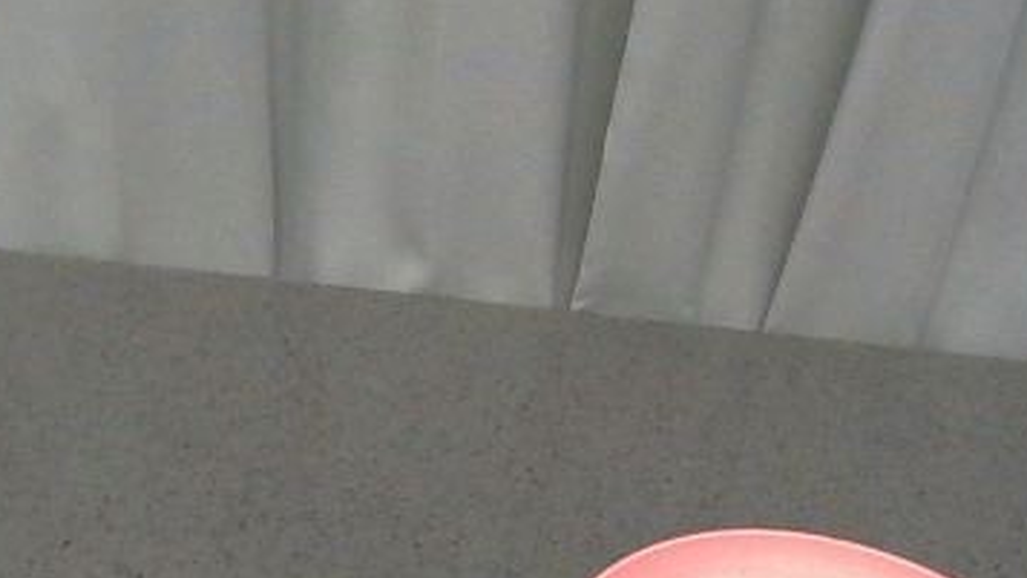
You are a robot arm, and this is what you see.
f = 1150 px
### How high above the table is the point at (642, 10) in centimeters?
19.9

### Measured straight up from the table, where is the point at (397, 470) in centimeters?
0.0

